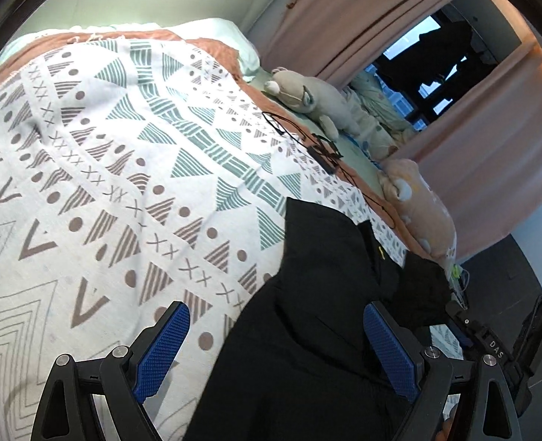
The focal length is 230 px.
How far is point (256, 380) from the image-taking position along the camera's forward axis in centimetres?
16.9

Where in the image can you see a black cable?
(321, 159)

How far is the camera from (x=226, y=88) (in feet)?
1.872

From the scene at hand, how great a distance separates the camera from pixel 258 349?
193 mm

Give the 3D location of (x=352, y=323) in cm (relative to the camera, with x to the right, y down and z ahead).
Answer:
(12.0, 14.9, 29.9)

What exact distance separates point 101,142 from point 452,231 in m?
1.383

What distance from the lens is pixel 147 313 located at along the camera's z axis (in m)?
0.165

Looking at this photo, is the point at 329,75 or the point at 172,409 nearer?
the point at 172,409

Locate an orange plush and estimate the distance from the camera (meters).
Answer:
(420,206), 0.891 meters

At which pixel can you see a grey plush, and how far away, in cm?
(311,97), 84.2 cm

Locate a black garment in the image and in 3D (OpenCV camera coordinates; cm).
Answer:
(311, 315), at (4.9, 11.4, 25.9)

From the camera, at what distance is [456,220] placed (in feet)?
4.397

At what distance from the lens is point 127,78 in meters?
0.286

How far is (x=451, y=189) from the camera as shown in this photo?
1264mm

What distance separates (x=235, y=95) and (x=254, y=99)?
11.9 cm

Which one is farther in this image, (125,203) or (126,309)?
(125,203)

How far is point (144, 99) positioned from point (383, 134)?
1.447 metres

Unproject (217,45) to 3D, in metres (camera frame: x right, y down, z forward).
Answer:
(-0.190, -0.627, 0.635)

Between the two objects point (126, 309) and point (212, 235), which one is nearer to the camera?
point (126, 309)

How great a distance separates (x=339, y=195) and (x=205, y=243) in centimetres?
41.9

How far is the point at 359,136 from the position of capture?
1313 millimetres

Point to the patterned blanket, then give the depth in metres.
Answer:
(104, 157), 0.229 metres
